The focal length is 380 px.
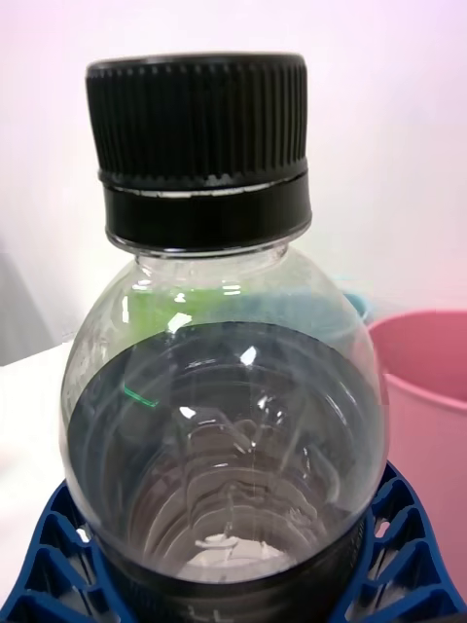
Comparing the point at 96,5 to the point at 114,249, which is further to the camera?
the point at 114,249

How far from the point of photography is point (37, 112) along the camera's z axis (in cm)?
78.3

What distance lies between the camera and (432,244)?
37.4cm

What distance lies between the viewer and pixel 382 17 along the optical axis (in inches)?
13.46

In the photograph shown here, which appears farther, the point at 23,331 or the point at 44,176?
the point at 23,331

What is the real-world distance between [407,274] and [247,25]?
33.0cm

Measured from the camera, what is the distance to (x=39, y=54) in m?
0.70

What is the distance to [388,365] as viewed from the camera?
1.141 feet

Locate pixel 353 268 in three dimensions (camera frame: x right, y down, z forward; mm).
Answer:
(142, -53, 436)

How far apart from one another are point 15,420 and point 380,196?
2.145ft

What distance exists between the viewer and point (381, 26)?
0.34 m

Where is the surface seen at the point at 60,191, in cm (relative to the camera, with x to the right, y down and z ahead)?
(-36.8, -26.9, 82.8)

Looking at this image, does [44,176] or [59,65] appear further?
[44,176]

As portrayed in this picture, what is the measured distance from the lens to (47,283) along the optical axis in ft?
3.40

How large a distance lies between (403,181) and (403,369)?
0.601 ft

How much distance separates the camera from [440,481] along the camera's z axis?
24.2cm

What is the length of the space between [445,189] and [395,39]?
14.2 cm
